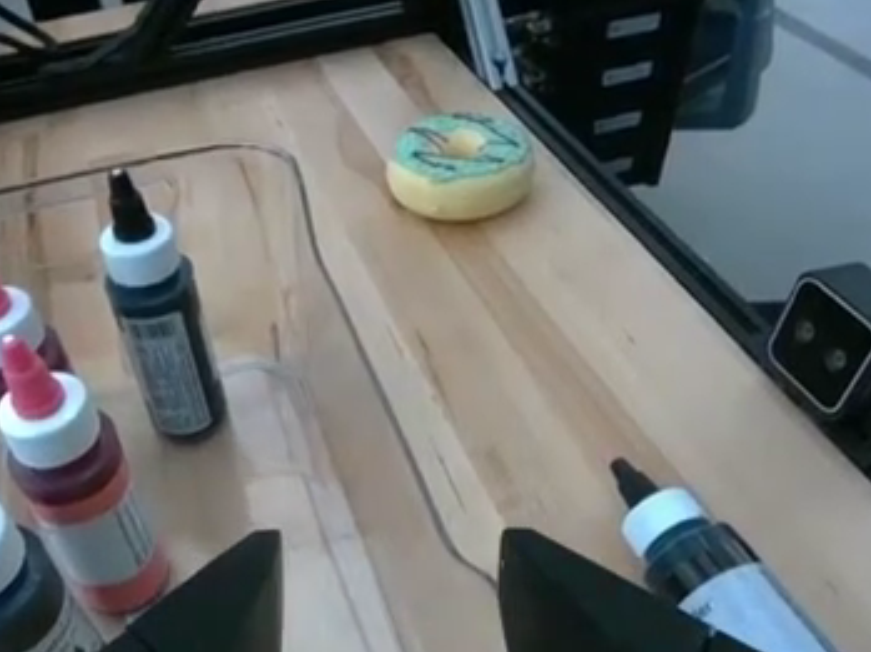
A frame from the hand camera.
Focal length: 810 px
Question: Suppose the camera faces due south. Is the donut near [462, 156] on the east or west side of the bottle near [153, 293]? Format: JSON
Answer: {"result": "west"}

Question: If the donut and the bottle near [153, 293] were slid sideways until both sat on one line of sight from the camera, which would block the view of the other, the bottle near [153, 293] or the donut? Format: JSON
Answer: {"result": "the bottle"}

Question: The bottle near [153, 293] would end up on which side, left or right, if the picture were turned through 180°? Format: JSON
Answer: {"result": "right"}

Question: If the camera fired its flash, would the donut catch less of that light than the bottle near [153, 293]? Format: JSON
Answer: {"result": "yes"}

